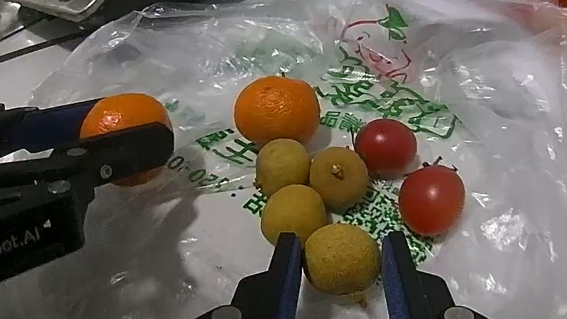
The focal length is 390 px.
Q: 0.4 inches wide hole, the tomato at pixel (431, 196) pass or not
Return a boolean.
A: False
Q: Quick one: depth of the tomato at pixel (431, 196) in inches? A rough figure will do.
A: 6 inches
